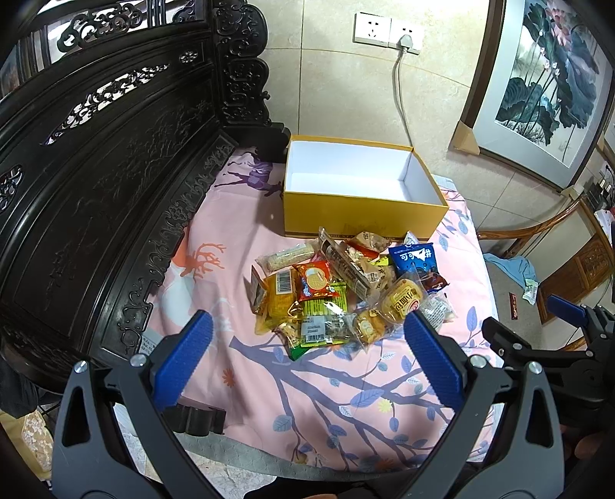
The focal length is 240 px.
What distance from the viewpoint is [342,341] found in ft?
1.147

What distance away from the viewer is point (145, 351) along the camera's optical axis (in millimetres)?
311

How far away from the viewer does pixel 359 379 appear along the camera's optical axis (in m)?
0.324

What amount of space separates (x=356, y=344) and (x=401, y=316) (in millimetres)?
87

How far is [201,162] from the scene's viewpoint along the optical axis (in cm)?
49.2

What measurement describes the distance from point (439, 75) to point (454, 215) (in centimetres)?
39.5

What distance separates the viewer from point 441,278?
1.254ft

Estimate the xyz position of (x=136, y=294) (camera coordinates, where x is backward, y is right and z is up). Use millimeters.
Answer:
(-301, -273, -80)

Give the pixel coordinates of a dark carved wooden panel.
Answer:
(96, 172)

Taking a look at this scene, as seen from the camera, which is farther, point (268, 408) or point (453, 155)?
point (453, 155)

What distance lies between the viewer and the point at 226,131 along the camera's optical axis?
1.893ft

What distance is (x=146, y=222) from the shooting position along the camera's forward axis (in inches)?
13.63

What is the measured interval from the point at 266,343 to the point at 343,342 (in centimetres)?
12.3

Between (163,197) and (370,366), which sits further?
(163,197)

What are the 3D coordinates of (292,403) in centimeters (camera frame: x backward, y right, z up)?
(-29.6, -2.1, -23.9)

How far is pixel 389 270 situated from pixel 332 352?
0.590 feet

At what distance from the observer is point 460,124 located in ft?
1.681

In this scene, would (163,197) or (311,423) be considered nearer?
(311,423)
